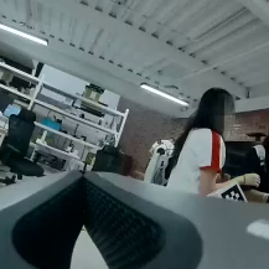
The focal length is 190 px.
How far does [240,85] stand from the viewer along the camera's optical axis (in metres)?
3.565

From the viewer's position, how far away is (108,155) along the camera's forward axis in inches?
149.49

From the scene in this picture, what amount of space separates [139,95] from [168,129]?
1501 mm

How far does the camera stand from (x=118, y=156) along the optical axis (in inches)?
150.87

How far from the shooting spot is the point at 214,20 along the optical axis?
2073 mm

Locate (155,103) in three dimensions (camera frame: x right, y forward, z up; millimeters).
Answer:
(570, 5003, 799)

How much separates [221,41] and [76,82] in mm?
3185

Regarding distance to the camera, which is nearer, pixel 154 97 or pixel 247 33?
pixel 247 33

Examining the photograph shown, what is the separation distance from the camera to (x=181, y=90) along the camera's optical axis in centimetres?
449.2

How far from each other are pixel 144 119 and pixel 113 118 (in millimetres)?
1447

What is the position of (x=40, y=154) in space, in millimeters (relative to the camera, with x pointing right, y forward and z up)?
(-1481, 2806, -385)

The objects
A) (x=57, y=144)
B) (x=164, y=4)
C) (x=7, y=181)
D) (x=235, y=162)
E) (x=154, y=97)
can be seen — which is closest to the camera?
(x=164, y=4)

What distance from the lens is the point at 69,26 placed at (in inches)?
112.44

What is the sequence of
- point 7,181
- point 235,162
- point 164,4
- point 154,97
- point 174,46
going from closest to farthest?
point 164,4
point 7,181
point 174,46
point 235,162
point 154,97

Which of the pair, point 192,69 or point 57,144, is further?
point 57,144

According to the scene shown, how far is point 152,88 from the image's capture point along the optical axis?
375.2 cm

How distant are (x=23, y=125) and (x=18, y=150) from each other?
380 mm

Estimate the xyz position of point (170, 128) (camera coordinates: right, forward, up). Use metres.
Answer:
(1.057, 5.713, 0.166)

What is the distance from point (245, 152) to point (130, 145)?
2855 millimetres

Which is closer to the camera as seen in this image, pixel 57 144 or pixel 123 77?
pixel 57 144

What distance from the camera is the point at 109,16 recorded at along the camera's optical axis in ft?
7.795

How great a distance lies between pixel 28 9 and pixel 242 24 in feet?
11.246

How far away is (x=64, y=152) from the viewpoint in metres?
3.391
